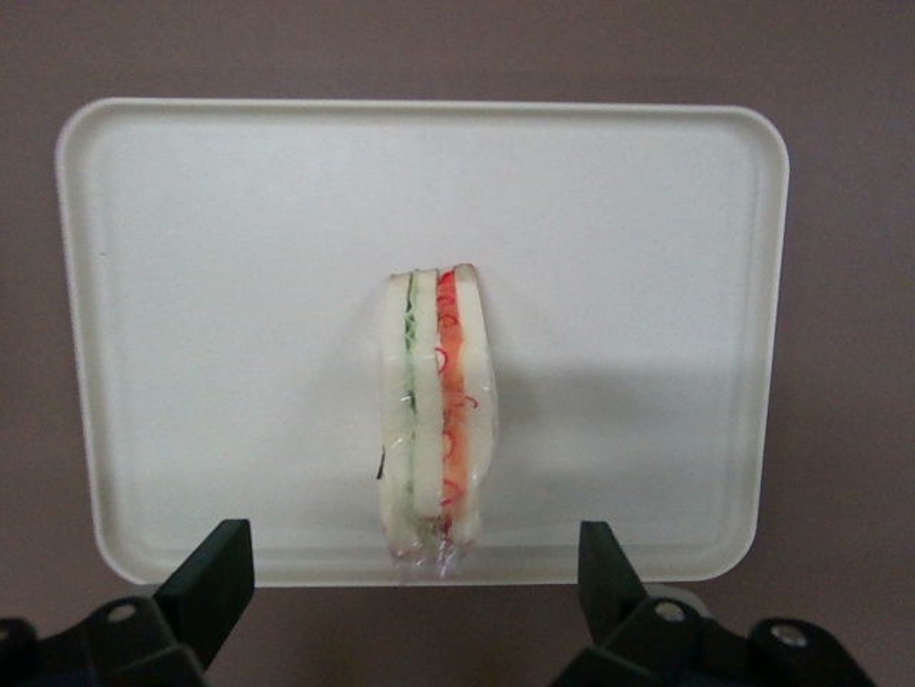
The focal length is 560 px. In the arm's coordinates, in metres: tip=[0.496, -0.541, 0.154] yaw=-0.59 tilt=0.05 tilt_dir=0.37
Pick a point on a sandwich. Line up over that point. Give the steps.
Sandwich: pixel (432, 415)
Where the gripper would land: (427, 452)
Error right in the image ≈ 0.003 m
Error up in the image ≈ 0.015 m
Image right, in the arm's axes = (cos(yaw), sin(yaw)) = (cos(-0.59), sin(-0.59)) = (0.831, -0.556)
Image up, in the arm's axes = (-sin(yaw), cos(yaw)) = (0.556, 0.831)
Move = error right × image right + error up × image up = 0.003 × (0.831, -0.556) + 0.015 × (0.556, 0.831) = (0.011, 0.011) m
Target = tip + move = (0.496, -0.541) + (0.011, 0.011) = (0.507, -0.530) m
Length of the move = √(0.011² + 0.011²) = 0.016 m
Lined up already (within 0.02 m)? 0.016 < 0.02, so yes
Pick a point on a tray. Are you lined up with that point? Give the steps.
Tray: pixel (216, 286)
Where the gripper would land: (427, 452)
Error right in the image ≈ -0.114 m
Error up in the image ≈ 0.071 m
Image right, in the arm's axes = (cos(yaw), sin(yaw)) = (cos(-0.59), sin(-0.59)) = (0.831, -0.556)
Image up, in the arm's axes = (-sin(yaw), cos(yaw)) = (0.556, 0.831)
Move = error right × image right + error up × image up = -0.114 × (0.831, -0.556) + 0.071 × (0.556, 0.831) = (-0.055, 0.122) m
Target = tip + move = (0.496, -0.541) + (-0.055, 0.122) = (0.441, -0.419) m
Length of the move = √((-0.055)² + 0.122²) = 0.134 m
Lined up (within 0.02 m)? 0.134 ≥ 0.02, so no
